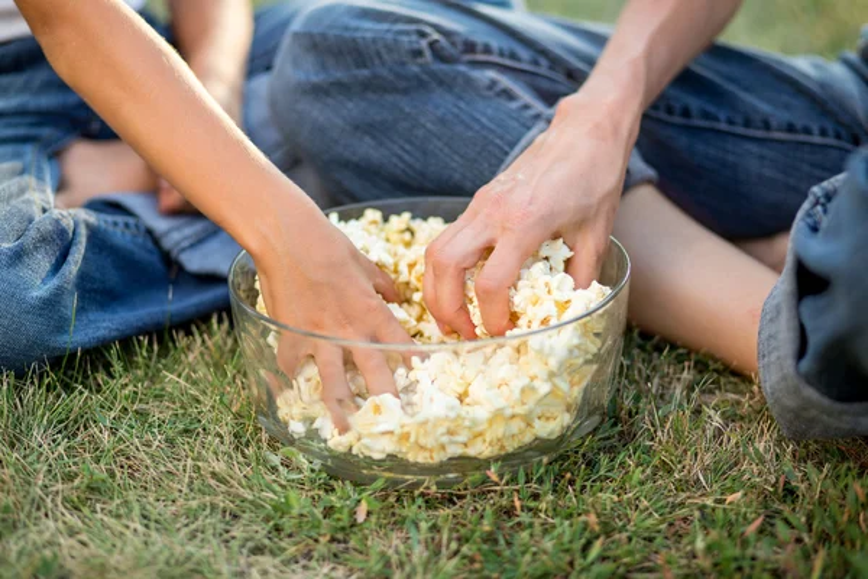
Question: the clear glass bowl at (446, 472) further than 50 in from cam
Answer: No.

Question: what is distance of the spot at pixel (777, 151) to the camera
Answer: 43.2 in.

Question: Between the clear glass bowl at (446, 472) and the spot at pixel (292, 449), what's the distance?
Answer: 4.2 in.

